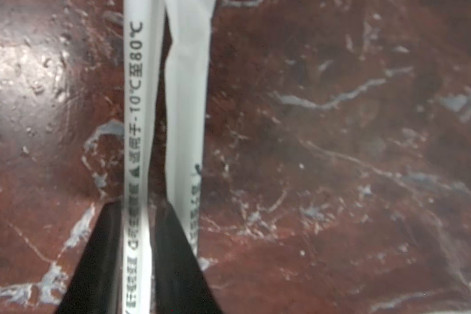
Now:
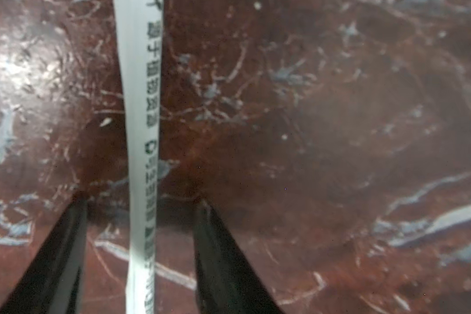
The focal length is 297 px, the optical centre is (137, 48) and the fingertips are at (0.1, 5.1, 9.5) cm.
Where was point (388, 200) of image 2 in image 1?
[371, 304]
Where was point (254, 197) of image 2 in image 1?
[270, 291]
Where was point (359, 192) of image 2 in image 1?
[351, 296]
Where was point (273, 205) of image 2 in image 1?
[283, 298]
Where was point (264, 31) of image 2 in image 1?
[302, 183]
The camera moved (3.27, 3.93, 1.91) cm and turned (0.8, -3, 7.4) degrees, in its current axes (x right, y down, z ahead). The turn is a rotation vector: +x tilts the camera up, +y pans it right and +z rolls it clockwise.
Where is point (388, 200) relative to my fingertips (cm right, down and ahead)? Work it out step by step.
Same point in image 1: (371, 304)
Lens distortion: small, but non-square pixels can throw off triangulation
Depth ≈ 9.3 cm
Right of the camera ≈ 7.9 cm
Down from the camera ≈ 4.5 cm
Offset = (right, down, depth) − fingertips = (7.9, 4.5, 9.3) − (0.1, 5.1, 9.5) = (7.8, -0.6, -0.2) cm
Between the fingers? no
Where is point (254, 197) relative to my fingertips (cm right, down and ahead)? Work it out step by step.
Same point in image 1: (270, 291)
Lens distortion: small, but non-square pixels can throw off triangulation
Depth ≈ 9.3 cm
Right of the camera ≈ 3.7 cm
Down from the camera ≈ 4.4 cm
Offset = (right, down, depth) − fingertips = (3.7, 4.4, 9.3) − (0.1, 5.1, 9.5) = (3.6, -0.7, -0.2) cm
Between the fingers? maybe
